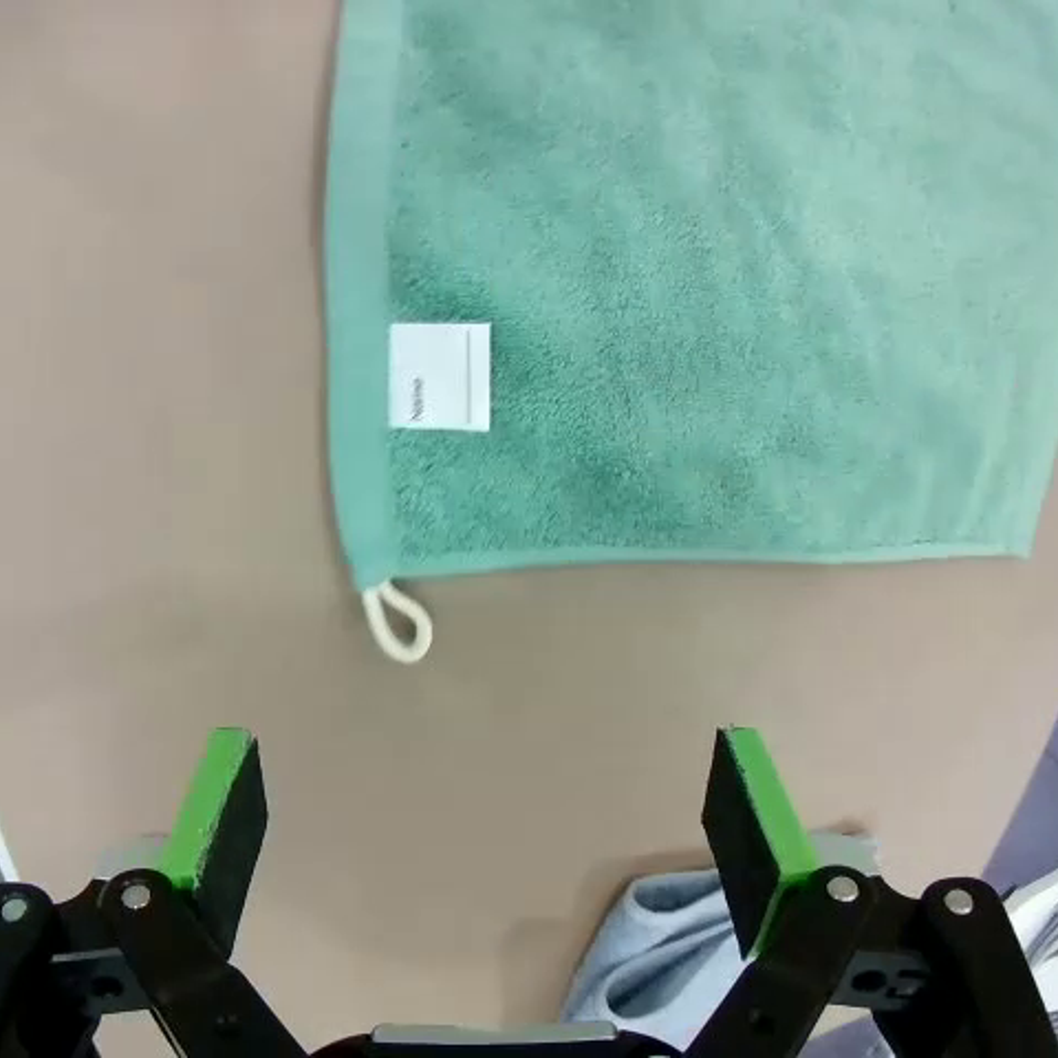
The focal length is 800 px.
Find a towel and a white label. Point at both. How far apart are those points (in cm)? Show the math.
Towel: pixel (739, 287), depth ≈ 25.2 cm
White label: pixel (437, 375), depth ≈ 23.6 cm
Gap in the image plane ≈ 10.8 cm
Depth gap = 25.2 - 23.6 = 1.6 cm
Straight-line distance = sqrt(gap in the image plane^2 + depth gap^2) = sqrt(10.8^2 + 1.6^2) = 10.9 cm
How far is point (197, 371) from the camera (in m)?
0.225
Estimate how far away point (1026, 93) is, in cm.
24.3
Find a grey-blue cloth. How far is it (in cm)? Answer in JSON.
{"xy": [675, 944], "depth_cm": 36.3}
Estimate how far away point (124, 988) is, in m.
0.086
